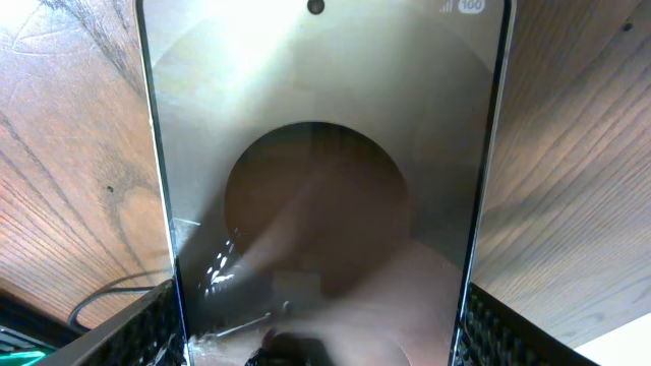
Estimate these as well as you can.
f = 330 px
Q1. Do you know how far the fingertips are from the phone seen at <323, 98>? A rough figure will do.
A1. 0.06 m.

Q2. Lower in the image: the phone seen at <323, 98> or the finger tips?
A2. The finger tips.

